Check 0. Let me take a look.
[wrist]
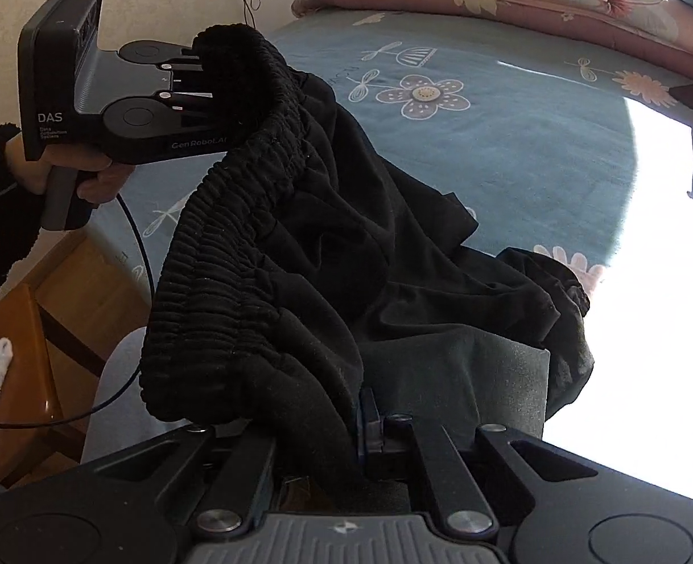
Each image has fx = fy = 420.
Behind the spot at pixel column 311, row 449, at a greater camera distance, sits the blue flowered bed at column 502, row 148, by 462 mm.
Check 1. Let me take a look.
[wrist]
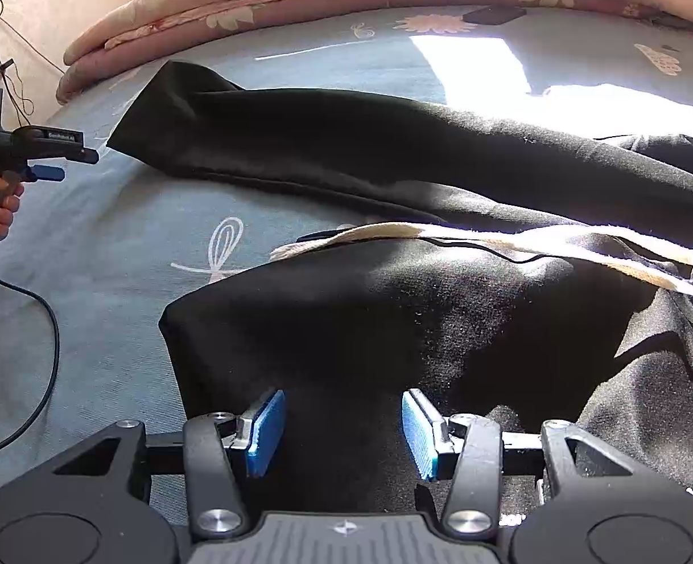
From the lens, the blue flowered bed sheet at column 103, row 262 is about 351 mm away.
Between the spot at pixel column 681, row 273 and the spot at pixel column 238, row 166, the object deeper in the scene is the spot at pixel column 238, row 166.
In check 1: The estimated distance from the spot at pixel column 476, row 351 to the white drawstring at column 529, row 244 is 75 mm.
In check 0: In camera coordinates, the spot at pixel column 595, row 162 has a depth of 507 mm.
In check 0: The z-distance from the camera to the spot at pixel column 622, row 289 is 377 mm.
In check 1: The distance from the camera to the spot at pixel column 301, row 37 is 724 mm.
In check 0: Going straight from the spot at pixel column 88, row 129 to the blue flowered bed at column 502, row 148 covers 529 mm.
